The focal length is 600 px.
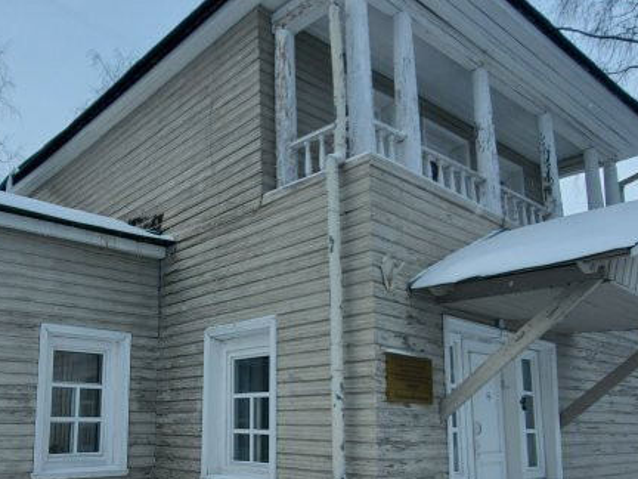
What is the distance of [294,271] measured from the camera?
624cm

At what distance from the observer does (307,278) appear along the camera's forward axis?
6.11m

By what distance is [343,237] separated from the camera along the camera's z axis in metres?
5.99

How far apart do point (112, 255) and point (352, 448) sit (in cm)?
381

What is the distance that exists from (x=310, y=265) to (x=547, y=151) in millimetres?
5178

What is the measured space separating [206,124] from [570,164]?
24.4ft

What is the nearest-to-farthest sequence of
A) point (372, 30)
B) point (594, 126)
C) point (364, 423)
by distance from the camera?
point (364, 423)
point (372, 30)
point (594, 126)

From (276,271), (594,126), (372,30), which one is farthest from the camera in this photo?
(594,126)

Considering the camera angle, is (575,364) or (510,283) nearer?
(510,283)

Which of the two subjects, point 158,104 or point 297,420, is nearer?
point 297,420

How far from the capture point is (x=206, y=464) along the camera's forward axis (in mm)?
6341

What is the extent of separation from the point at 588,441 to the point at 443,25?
5.93 meters

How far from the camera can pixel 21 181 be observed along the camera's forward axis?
37.9ft

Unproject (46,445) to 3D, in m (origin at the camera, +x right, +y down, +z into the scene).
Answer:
(-2.98, 2.25, 5.94)

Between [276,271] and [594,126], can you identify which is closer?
[276,271]

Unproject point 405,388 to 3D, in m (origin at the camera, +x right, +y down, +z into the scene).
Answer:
(0.78, 1.40, 5.67)

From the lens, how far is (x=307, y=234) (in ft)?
20.4

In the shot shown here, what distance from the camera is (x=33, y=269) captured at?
6.27 m

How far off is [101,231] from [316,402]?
10.8 ft

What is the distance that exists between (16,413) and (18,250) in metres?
1.78

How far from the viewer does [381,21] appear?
7735 mm

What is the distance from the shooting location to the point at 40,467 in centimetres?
580

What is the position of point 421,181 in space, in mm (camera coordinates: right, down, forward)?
(1000, -559, 6659)
